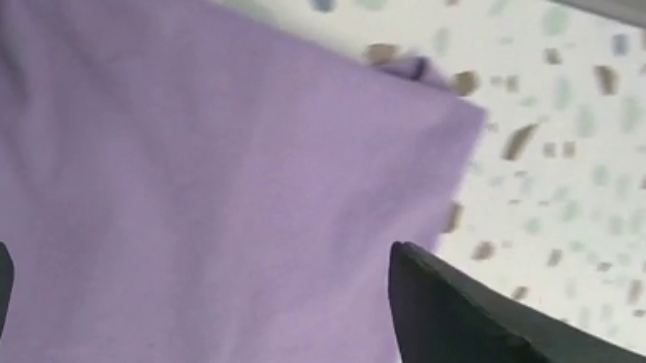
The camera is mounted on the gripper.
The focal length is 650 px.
Q1. What's the depth to the lilac shirt near 188,247?
[A] 58 centimetres [B] 26 centimetres
A1. B

Q2. Lateral offset, tool tip to the lilac shirt near 188,247? Roughly is fine.
A2. 1 centimetre left

